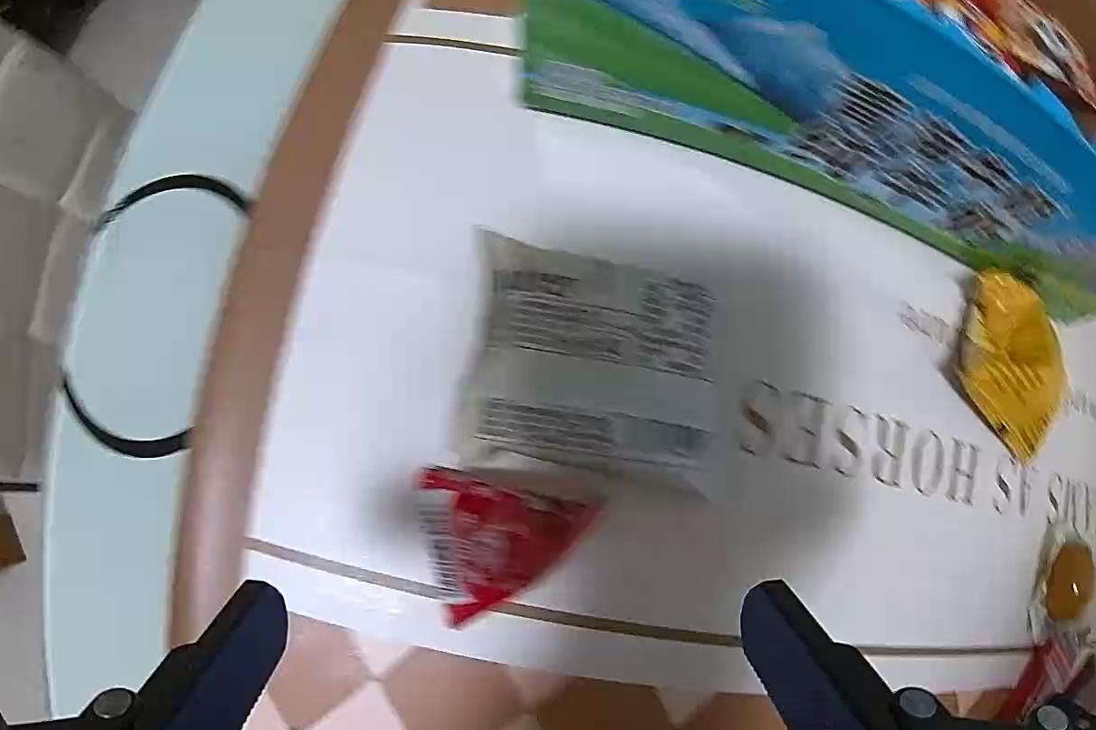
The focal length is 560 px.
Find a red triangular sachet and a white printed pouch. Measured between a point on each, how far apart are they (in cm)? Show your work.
Red triangular sachet: at (499, 541), depth ≈ 18.9 cm
White printed pouch: at (594, 368), depth ≈ 20.3 cm
Gap in the image plane ≈ 7.0 cm
Depth gap = 20.3 - 18.9 = 1.4 cm
Distance = √(gap in the image plane² + depth gap²) = √(7.0² + 1.4²) = 7.1 cm
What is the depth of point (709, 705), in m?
0.197
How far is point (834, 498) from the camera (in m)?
0.200
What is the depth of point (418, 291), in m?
0.205
